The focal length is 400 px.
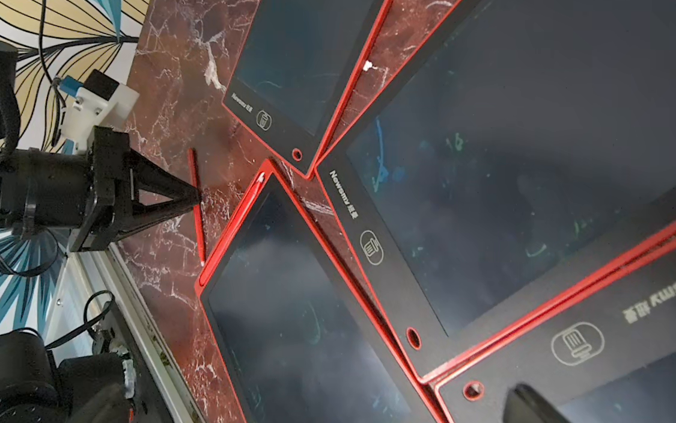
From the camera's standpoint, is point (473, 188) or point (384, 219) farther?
point (384, 219)

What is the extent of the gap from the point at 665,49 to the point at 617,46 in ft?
0.05

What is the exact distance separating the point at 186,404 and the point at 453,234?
1.014 ft

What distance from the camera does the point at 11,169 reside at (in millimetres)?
272

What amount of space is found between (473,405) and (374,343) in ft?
0.20

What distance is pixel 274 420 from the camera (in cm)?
29.7

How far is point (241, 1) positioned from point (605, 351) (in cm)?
37.0

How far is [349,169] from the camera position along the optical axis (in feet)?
0.87

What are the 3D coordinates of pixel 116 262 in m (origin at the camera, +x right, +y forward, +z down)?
(-0.302, 0.538, 0.062)

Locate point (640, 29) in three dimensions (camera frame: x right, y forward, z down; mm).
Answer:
(124, 170, -71)

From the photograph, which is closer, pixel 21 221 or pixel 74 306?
pixel 21 221

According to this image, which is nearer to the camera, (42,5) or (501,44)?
(501,44)

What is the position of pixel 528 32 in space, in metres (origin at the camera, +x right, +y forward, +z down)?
(0.092, 0.198, -0.082)

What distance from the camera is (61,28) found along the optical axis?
0.51 meters

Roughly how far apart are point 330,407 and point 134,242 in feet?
1.11

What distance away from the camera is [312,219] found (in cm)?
28.9

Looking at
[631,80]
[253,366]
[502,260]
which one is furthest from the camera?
[253,366]

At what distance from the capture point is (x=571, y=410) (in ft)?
0.59

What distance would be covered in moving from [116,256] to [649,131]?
22.49 inches

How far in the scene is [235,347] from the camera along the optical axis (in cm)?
33.1

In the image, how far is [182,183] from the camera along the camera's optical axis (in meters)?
0.38

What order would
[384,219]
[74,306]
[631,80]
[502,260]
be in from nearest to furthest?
1. [631,80]
2. [502,260]
3. [384,219]
4. [74,306]

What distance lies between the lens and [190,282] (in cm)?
39.1
